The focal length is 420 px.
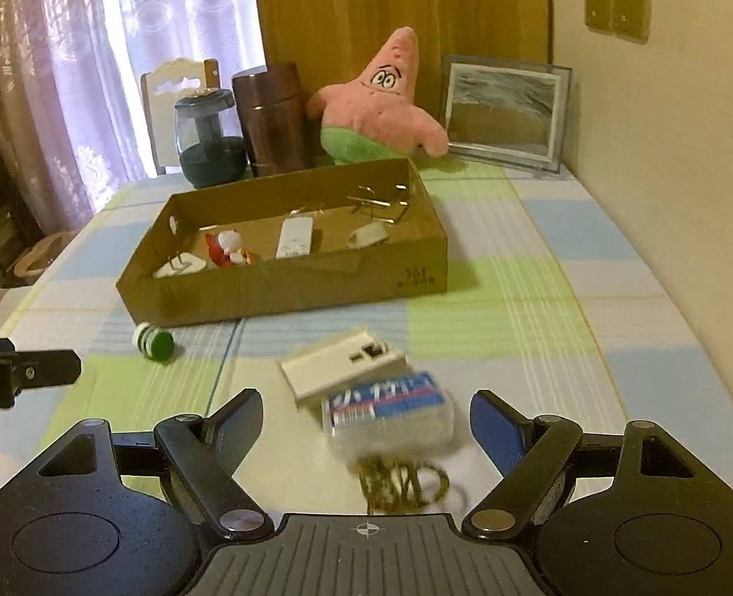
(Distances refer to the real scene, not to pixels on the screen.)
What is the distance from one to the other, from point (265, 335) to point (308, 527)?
35.5 centimetres

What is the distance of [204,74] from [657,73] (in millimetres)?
1221

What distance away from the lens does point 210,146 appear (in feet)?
2.178

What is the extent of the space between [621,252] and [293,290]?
379 mm

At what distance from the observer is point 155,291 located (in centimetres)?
39.0

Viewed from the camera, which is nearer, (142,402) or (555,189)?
(142,402)

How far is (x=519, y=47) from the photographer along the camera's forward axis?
2.015ft

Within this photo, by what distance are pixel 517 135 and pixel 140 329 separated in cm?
59.2

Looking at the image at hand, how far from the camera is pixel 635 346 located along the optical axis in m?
0.337

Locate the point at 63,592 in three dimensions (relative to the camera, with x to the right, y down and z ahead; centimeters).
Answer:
(-3.8, 3.7, 3.4)

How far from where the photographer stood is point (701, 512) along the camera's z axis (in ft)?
0.157

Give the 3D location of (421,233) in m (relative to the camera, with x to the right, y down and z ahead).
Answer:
(0.065, -0.076, 0.505)

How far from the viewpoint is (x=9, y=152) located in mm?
1505

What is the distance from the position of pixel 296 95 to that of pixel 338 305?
1.268 feet

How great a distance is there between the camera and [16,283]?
5.229ft

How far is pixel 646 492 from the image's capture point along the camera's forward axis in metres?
0.057

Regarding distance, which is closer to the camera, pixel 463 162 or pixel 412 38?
pixel 412 38

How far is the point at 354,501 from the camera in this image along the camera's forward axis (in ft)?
0.868

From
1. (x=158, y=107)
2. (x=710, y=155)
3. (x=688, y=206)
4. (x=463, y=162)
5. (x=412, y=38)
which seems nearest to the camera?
(x=710, y=155)

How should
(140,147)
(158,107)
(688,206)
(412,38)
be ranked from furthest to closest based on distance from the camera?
(140,147) → (158,107) → (412,38) → (688,206)

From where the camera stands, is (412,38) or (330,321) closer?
(330,321)

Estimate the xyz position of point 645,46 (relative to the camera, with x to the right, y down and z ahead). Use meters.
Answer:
(0.315, -0.284, 0.347)

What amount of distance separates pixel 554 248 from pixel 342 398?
12.51 inches
